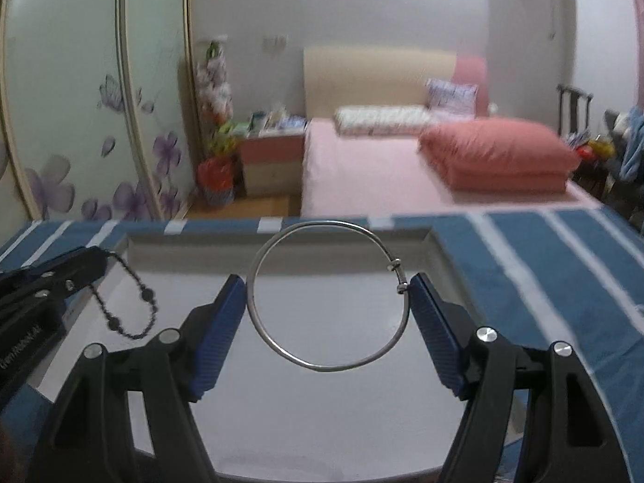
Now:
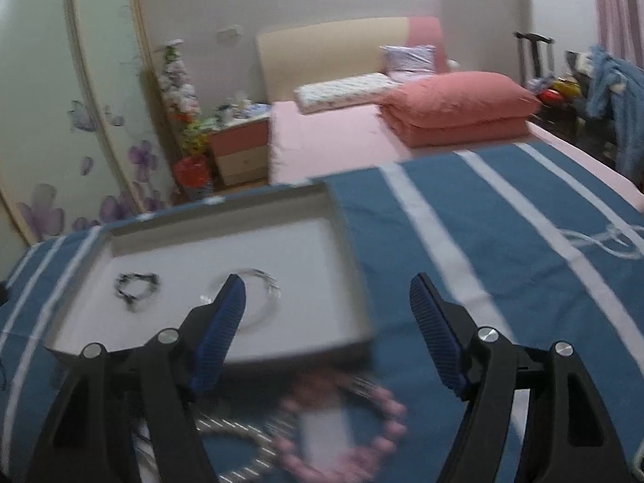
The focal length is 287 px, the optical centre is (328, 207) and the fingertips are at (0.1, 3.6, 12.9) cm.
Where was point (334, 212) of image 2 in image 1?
[441, 267]
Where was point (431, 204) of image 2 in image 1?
[530, 266]
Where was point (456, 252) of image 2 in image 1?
[562, 326]
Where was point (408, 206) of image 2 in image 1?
[508, 266]
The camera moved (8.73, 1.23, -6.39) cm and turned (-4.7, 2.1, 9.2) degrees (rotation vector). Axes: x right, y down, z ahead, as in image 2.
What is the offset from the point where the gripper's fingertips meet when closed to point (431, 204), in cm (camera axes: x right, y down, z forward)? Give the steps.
In image 1: (530, 266)
Lens distortion: too large to triangulate
Depth: about 31.5 cm
Right of the camera: about 12.0 cm
Down from the camera: about -0.4 cm
Offset = (right, down, depth) - fingertips = (12.0, -0.4, 31.5) - (0.1, 3.6, 12.9) = (11.9, -4.0, 18.6) cm
Would closing now pinch that exact spot? no
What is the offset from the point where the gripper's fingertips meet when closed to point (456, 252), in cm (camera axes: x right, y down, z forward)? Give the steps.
In image 1: (562, 326)
Lens distortion: too large to triangulate
Depth: about 24.6 cm
Right of the camera: about 12.0 cm
Down from the camera: about 4.2 cm
Offset = (right, down, depth) - fingertips = (12.0, 4.2, 24.6) - (0.1, 3.6, 12.9) = (11.9, 0.6, 11.7) cm
Would closing now pinch that exact spot? no
